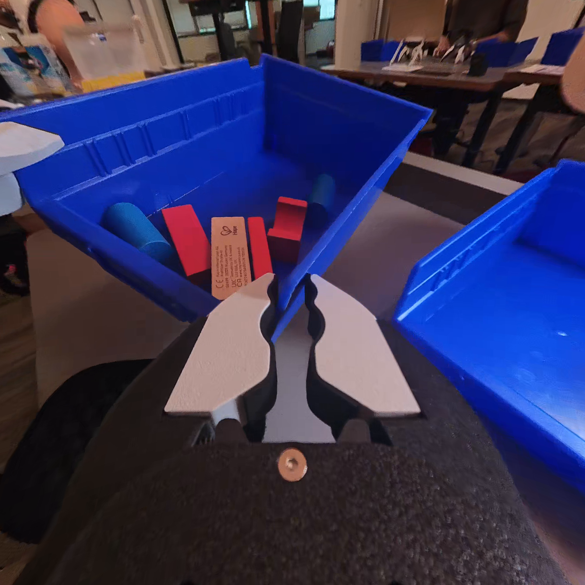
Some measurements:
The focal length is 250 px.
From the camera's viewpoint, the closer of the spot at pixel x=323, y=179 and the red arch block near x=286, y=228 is the red arch block near x=286, y=228.
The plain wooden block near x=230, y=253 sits 19.6 cm from the camera.
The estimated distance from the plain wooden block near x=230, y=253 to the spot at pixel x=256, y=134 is 21.7 cm.
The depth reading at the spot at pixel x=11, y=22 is 102.9 cm.
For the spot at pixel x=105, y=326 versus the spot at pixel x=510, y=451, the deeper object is the spot at pixel x=105, y=326.
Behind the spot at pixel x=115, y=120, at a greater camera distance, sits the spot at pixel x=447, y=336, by 5.8 cm.
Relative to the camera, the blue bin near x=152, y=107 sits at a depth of 21.4 cm.
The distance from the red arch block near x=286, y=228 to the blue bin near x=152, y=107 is 15.5 cm.
